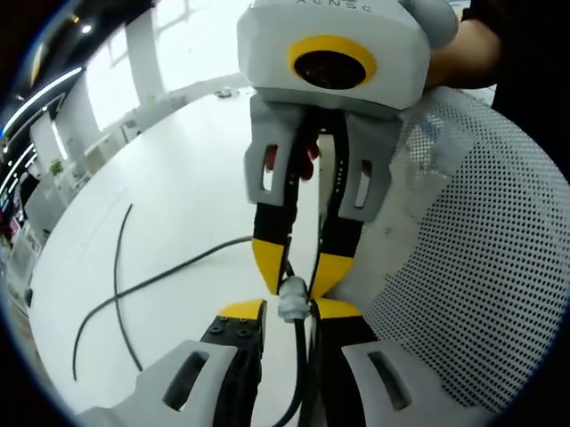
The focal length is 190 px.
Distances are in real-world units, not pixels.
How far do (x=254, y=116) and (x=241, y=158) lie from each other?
0.371 meters

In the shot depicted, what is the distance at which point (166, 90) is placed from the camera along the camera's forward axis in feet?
6.164

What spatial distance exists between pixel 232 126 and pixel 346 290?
67.1 cm

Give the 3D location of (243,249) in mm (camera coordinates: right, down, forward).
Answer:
(-63, 48, 259)

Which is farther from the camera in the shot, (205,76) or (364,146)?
(205,76)

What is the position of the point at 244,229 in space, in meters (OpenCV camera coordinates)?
(-0.067, 0.021, 0.284)

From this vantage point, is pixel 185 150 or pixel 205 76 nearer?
pixel 185 150

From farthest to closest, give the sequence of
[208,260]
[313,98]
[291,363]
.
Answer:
[208,260] > [291,363] > [313,98]

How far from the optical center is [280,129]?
0.094m

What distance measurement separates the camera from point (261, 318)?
84mm

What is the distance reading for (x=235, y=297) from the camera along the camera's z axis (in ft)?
0.685

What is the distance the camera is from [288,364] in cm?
15.1

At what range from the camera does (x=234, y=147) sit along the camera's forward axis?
1.627ft

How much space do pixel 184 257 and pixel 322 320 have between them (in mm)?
245

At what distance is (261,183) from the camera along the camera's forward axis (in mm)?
105

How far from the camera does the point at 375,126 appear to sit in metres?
0.083

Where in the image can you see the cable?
(300, 368)

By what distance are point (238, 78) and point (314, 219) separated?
2448 mm
